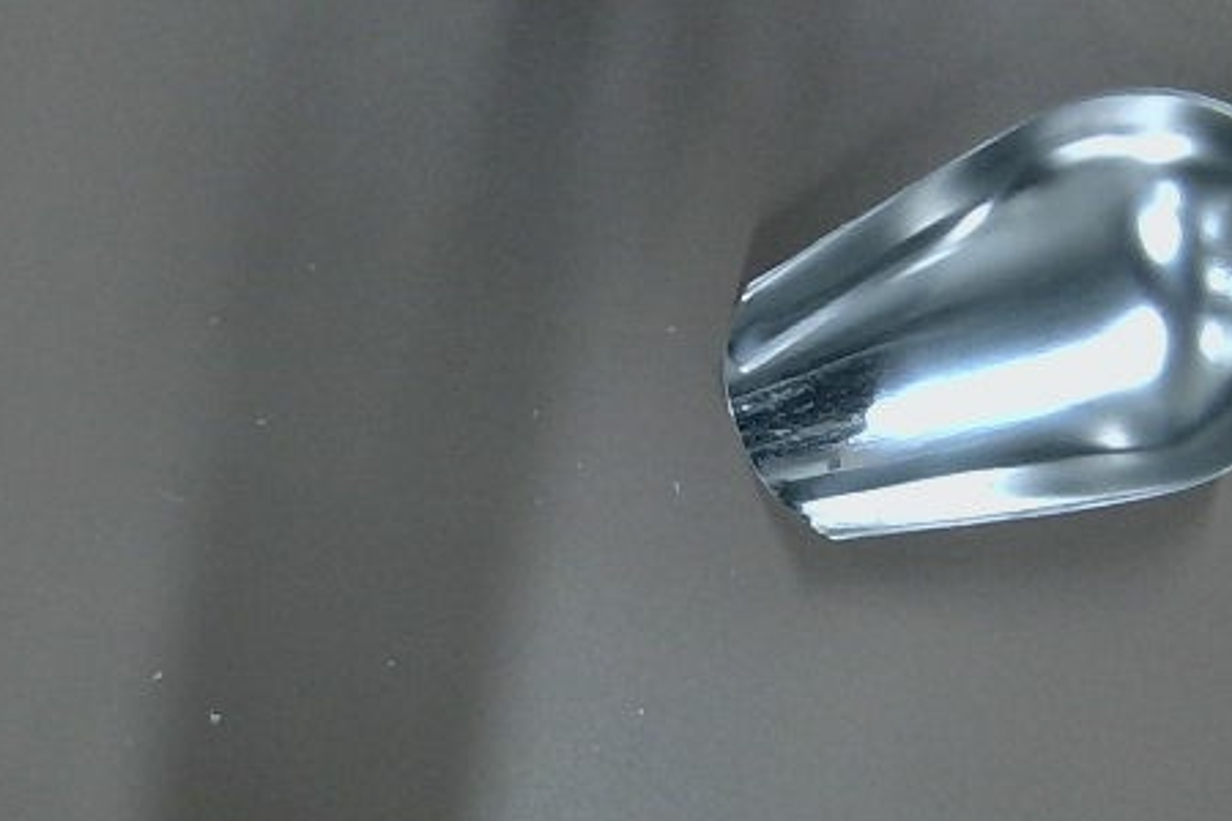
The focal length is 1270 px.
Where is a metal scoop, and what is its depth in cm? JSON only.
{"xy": [1085, 316], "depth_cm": 31.4}
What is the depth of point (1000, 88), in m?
0.333
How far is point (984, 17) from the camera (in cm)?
33.2
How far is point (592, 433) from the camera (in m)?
0.340
